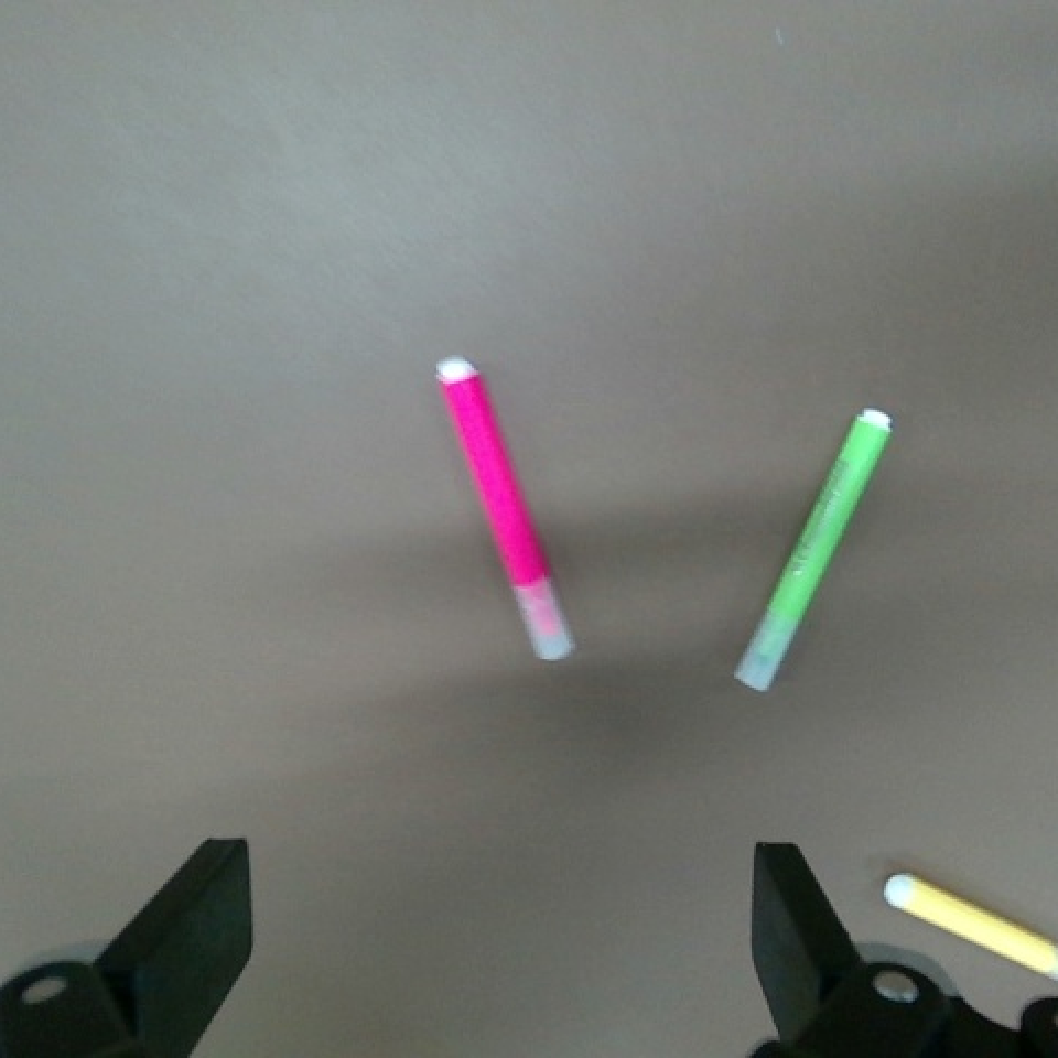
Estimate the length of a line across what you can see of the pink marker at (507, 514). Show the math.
Real size ≈ 13.8 cm
Edge pixels: (453, 357), (557, 657)
Size in the image = √((557 - 453)² + (657 - 357)²) = 318 px
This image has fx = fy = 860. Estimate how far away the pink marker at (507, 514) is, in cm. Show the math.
Distance = focal length × real size / size in the image = 860 × 13.8 / 318 = 37.3 cm
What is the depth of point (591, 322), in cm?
35.4
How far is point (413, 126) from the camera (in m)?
0.331
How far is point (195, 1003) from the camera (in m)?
0.128
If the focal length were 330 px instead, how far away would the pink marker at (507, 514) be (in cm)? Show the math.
Distance = focal length × real size / size in the image = 330 × 13.8 / 318 = 14.3 cm
